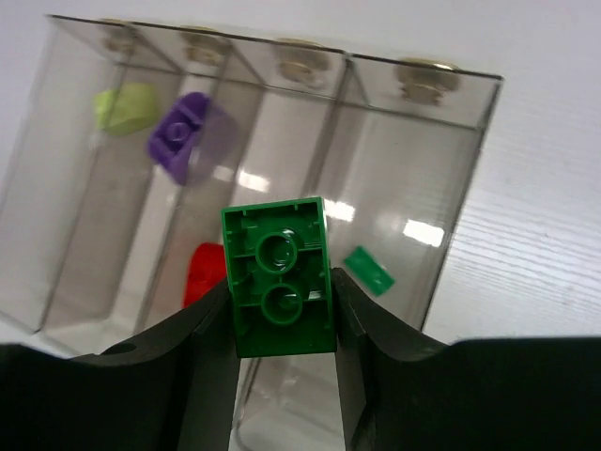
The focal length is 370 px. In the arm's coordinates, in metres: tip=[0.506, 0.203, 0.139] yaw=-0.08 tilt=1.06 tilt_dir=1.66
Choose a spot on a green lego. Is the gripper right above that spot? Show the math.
Green lego: at (276, 246)
Where the gripper would land: (289, 276)
Offset right in the image ≈ 0.005 m, ignoring height (the point only appears left of the landing spot because of the viewpoint)
Offset up in the image ≈ 0.009 m
Image right, in the arm's axes = (cos(yaw), sin(yaw)) = (cos(-0.08), sin(-0.08)) = (0.997, -0.080)
Image up, in the arm's axes = (-sin(yaw), cos(yaw)) = (0.080, 0.997)
Move = offset right × image right + offset up × image up = 0.005 × (0.997, -0.080) + 0.009 × (0.080, 0.997) = (0.006, 0.009) m
New position = tip + move = (0.506, 0.203) + (0.006, 0.009) = (0.512, 0.212) m
Length of the move = √(0.006² + 0.009²) = 0.011 m
Lined up (within 0.02 m)? 0.011 < 0.02, so yes
